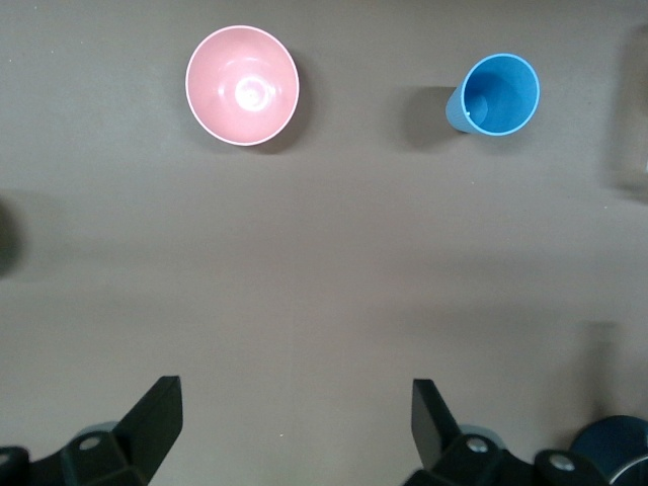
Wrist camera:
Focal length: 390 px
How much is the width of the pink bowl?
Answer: About 135 millimetres.
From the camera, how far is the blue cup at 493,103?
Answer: About 493 millimetres.
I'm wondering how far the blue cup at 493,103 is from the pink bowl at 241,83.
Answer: About 322 millimetres.
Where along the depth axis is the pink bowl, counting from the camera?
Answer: About 502 millimetres.
